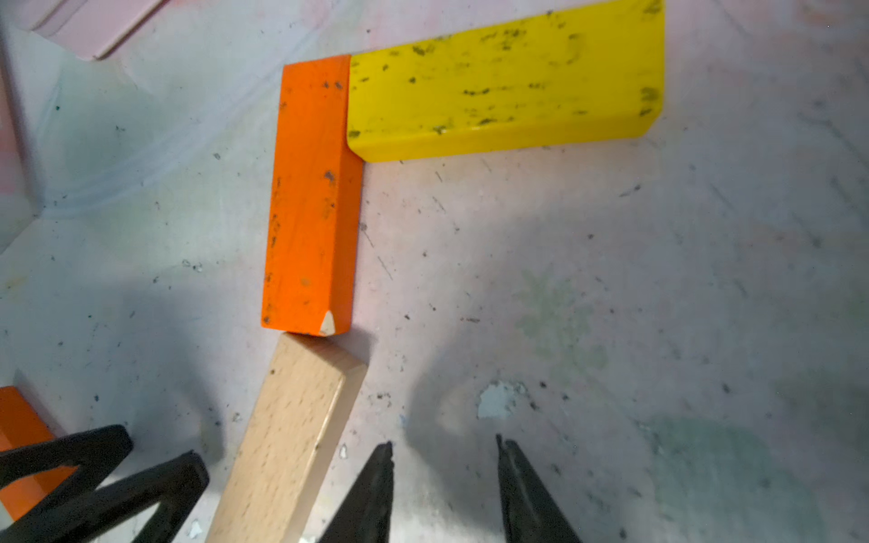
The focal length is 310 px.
What's the actual width across the orange block located at (310,197), in centimetres? Answer in a sentence.
Answer: The estimated width of the orange block located at (310,197) is 3.1 centimeters.
How far is the tan block located at (292,437) from me, looking through this camera, in centimetres? Answer in a sentence.
Answer: The camera sees the tan block located at (292,437) at a depth of 10.5 centimeters.
How far off is the yellow block located at (503,80) from whoever took this picture, in centimetres? Answer in a sentence.
Answer: The yellow block located at (503,80) appears at a camera distance of 8.7 centimeters.
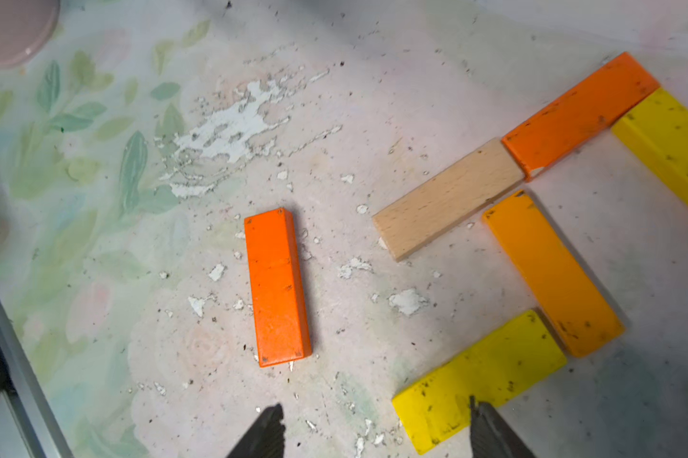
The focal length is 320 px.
What's the actual width across the tan bar located at (446,197), in centimetres? Answer in a sentence.
Answer: The estimated width of the tan bar located at (446,197) is 3.1 centimeters.
How far is the tan bar located at (446,197) from me, looking through this camera, in centimetres? Answer in a sentence.
Answer: The camera sees the tan bar located at (446,197) at a depth of 19.4 centimeters.
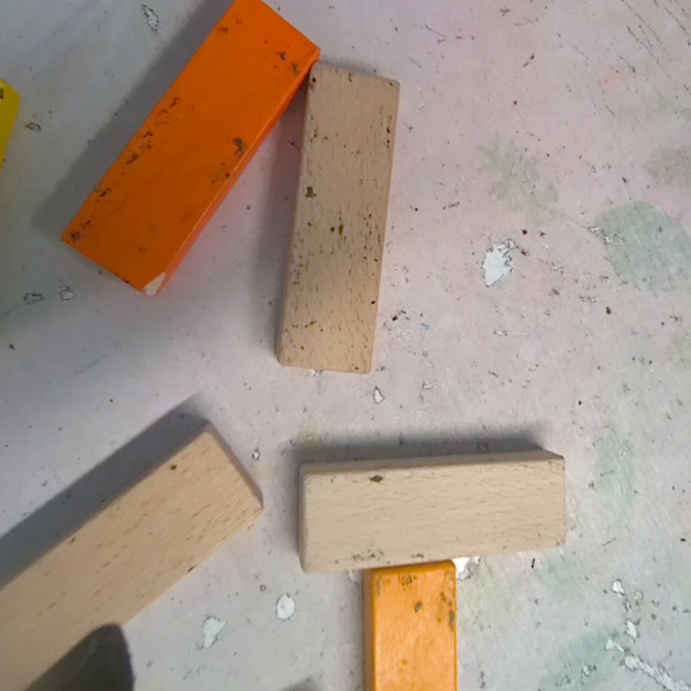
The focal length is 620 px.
How far is the orange bar located at (413,677) from me, looking through this camera, in centimetres? Answer in a sentence.
Answer: The camera sees the orange bar located at (413,677) at a depth of 20.0 centimeters.
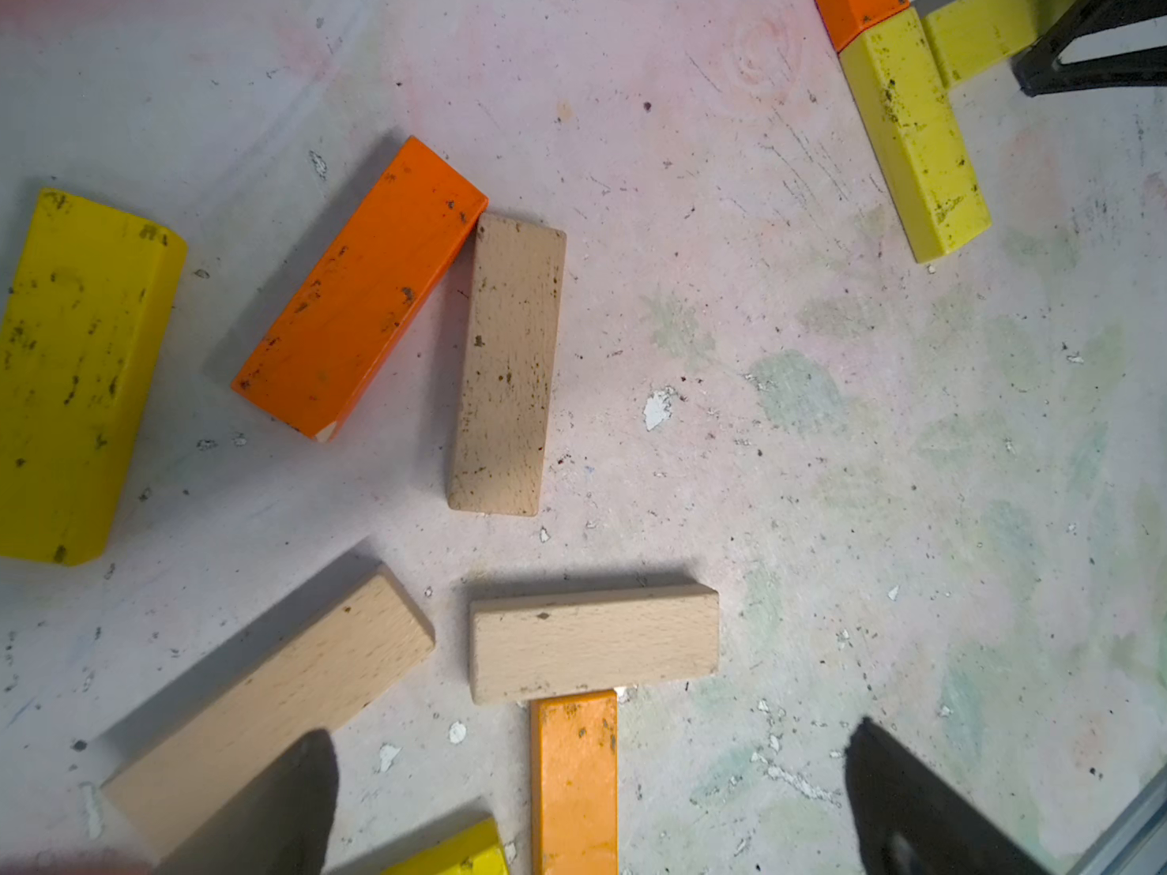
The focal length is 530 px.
How far is the orange bar located at (574,780) from me, looking through this camera, in centimetres? Answer in a sentence.
Answer: The camera sees the orange bar located at (574,780) at a depth of 18.3 centimeters.
